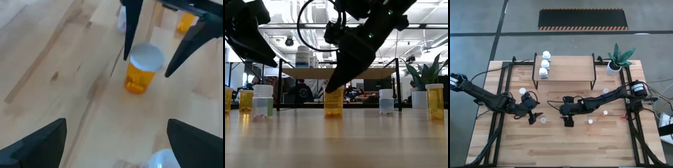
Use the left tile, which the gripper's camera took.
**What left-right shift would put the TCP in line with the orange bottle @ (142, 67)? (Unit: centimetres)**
right 3.9 centimetres

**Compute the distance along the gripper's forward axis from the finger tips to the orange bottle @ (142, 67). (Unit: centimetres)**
about 11.4 centimetres

